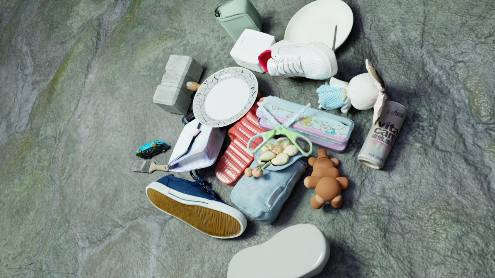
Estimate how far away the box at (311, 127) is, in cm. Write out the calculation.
Edge pixels: (257, 108), (349, 138)
Physical size across the line of sight ≈ 21.8 cm
Apparent size = √((349 - 257)² + (138 - 108)²) = 97 px
Focal length ≈ 350 px
Distance = focal length × physical size / apparent size = 350 × 21.8 / 97 = 78.7 cm
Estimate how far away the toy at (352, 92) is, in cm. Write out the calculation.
Edge pixels: (316, 91), (384, 91)
Physical size across the line of sight ≈ 14.9 cm
Apparent size = 384 - 316 = 68 px
Distance = focal length × physical size / apparent size = 350 × 14.9 / 68 = 76.7 cm
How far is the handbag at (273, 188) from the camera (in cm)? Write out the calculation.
Edge pixels: (299, 152), (257, 221)
Physical size across the line of sight ≈ 17.9 cm
Apparent size = √((299 - 257)² + (221 - 152)²) = 81 px
Distance = focal length × physical size / apparent size = 350 × 17.9 / 81 = 77.3 cm
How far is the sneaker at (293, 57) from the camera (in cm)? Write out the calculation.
Edge pixels: (258, 56), (337, 62)
Physical size across the line of sight ≈ 18.8 cm
Apparent size = √((337 - 258)² + (62 - 56)²) = 79 px
Distance = focal length × physical size / apparent size = 350 × 18.8 / 79 = 83.3 cm
